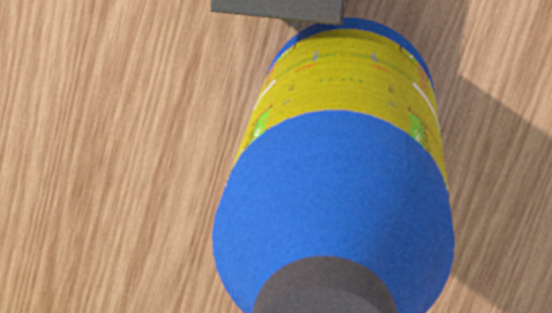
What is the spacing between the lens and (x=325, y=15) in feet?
0.954

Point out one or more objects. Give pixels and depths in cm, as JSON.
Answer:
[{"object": "bottle", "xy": [335, 215], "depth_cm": 21.5}]

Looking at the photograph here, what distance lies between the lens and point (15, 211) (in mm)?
368

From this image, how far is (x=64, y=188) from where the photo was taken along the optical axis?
0.363 m

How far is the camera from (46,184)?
363 millimetres

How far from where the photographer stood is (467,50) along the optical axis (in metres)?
0.329

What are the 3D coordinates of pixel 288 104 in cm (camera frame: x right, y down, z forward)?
(0.3, -1.3, 25.8)

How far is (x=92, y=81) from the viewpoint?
0.347 metres

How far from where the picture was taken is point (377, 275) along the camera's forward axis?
0.672 ft

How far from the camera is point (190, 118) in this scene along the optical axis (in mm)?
348
